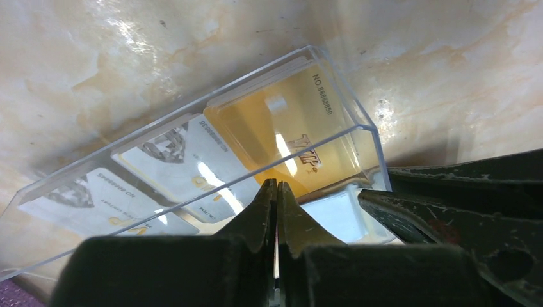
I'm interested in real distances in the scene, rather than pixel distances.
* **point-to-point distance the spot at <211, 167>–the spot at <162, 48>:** 7 cm
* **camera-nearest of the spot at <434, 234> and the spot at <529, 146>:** the spot at <434, 234>
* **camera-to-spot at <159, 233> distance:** 21 cm
